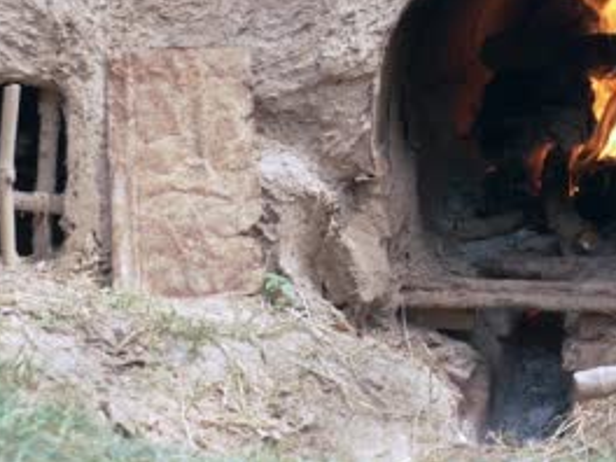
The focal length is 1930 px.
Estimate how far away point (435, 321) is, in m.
8.750
